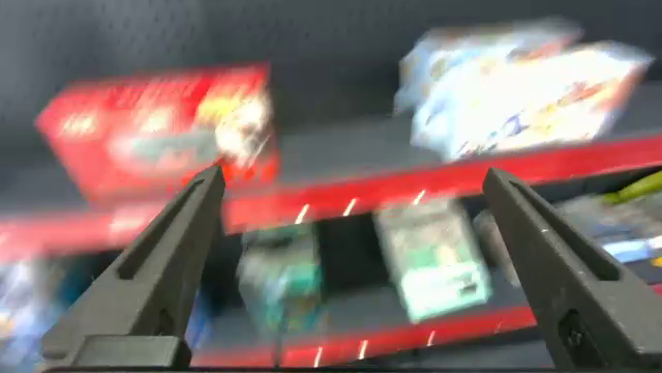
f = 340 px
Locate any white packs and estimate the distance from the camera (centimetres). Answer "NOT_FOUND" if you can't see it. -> (528, 88), 40.1 cm
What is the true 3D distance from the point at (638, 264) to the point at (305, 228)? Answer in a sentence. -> The distance of the point at (638, 264) from the point at (305, 228) is about 72.9 cm.
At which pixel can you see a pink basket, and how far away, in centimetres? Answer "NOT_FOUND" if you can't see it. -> NOT_FOUND
